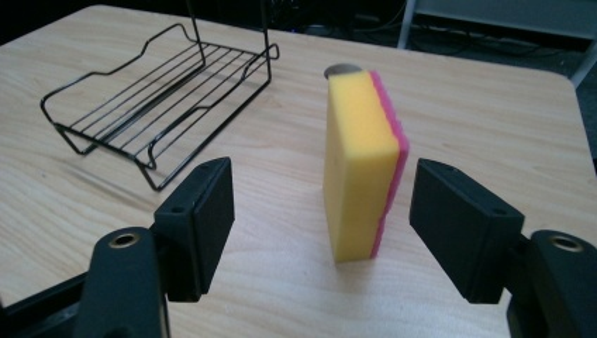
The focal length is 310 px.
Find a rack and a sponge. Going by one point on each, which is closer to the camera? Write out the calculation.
Rack: pixel (148, 110), depth ~ 35.4 cm
Sponge: pixel (365, 137), depth ~ 14.5 cm
Depths: 14.5 < 35.4
Closer to the camera: sponge
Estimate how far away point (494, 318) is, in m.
0.188
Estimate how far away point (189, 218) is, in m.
0.069
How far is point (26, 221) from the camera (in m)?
0.256
